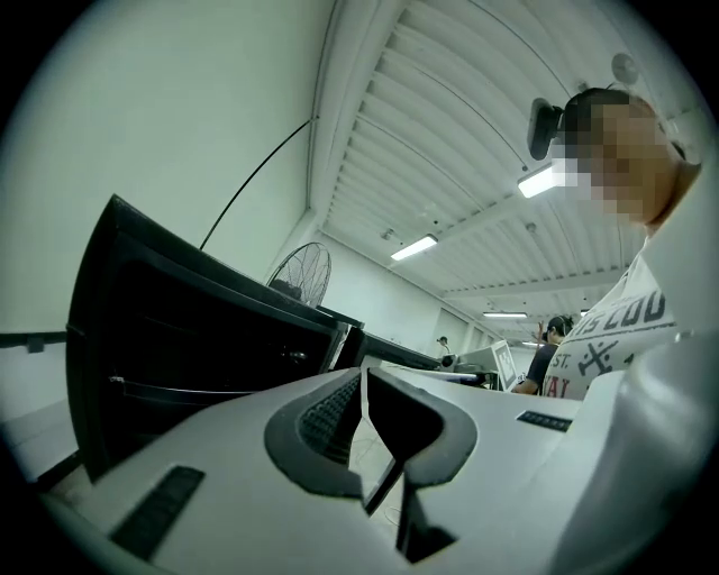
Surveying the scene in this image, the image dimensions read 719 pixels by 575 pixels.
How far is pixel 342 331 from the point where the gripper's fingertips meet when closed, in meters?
0.221

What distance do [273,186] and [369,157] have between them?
3.957 ft

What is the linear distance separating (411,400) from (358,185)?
2747 mm

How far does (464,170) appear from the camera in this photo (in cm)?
140.9

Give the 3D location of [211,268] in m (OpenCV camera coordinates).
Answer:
(-0.137, -0.017, 0.128)

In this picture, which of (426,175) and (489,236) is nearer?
(426,175)

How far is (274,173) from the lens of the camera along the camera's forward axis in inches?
49.32

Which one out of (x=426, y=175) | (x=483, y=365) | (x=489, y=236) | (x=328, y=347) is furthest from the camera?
(x=489, y=236)

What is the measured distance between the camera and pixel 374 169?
75.77 inches

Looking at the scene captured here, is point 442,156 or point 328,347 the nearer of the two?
point 328,347

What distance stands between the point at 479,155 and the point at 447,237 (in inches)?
48.84

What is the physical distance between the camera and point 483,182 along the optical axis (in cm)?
141.4

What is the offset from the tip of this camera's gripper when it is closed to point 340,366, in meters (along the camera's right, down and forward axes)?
(-0.043, 0.095, 0.188)

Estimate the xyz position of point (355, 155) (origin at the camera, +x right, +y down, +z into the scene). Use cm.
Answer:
(-5.5, -166.3, 182.4)

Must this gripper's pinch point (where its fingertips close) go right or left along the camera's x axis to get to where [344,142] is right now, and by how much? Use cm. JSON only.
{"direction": "left", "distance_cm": 19.0}

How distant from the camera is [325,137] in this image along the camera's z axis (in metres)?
1.422

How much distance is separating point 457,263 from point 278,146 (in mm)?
3217

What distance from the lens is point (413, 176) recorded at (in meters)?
1.801

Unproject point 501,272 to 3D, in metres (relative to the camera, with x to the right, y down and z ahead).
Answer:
(2.551, -0.269, 2.537)

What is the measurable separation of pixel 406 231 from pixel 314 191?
1.708 m

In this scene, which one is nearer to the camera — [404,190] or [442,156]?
[442,156]

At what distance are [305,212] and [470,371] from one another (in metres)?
3.259

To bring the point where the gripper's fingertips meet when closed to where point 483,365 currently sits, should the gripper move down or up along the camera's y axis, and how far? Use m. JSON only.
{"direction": "down", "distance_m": 0.047}

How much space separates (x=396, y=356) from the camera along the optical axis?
0.342m

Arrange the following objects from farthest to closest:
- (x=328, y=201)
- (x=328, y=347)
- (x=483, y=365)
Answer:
(x=328, y=201) → (x=328, y=347) → (x=483, y=365)

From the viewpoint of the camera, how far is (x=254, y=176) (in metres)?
1.016

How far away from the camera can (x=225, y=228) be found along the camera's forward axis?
1.004 m
